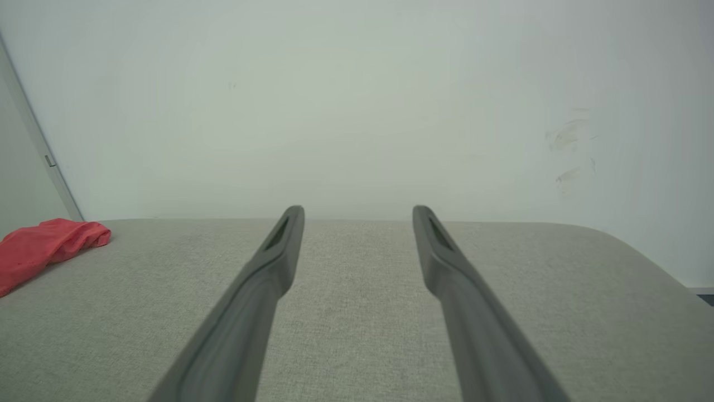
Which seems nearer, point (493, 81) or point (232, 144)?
point (493, 81)

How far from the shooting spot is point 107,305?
1.021 ft

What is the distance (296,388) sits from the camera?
21.6cm

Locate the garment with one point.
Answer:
(45, 243)

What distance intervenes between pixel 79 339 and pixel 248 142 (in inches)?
19.76

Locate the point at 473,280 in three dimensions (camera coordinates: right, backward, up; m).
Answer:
(0.032, -0.072, -0.022)

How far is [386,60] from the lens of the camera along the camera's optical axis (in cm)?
56.2

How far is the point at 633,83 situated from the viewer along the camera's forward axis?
1.667 ft

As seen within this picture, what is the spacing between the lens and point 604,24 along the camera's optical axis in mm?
481

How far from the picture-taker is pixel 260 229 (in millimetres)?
480

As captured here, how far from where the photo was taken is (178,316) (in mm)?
290

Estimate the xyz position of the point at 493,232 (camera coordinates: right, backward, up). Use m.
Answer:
(0.222, -0.433, -0.055)

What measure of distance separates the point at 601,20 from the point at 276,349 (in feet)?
2.455

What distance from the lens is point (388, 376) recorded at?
22.3 centimetres

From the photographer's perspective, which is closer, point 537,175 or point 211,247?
point 211,247

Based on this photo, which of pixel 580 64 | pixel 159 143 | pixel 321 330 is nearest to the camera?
pixel 321 330

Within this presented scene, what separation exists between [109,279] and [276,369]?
30.1 centimetres

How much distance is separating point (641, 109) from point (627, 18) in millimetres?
181
